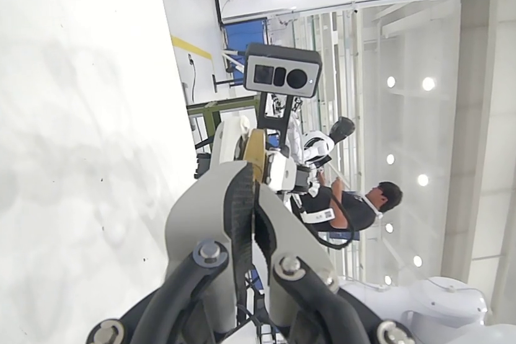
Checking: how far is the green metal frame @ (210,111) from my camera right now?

179.1 cm

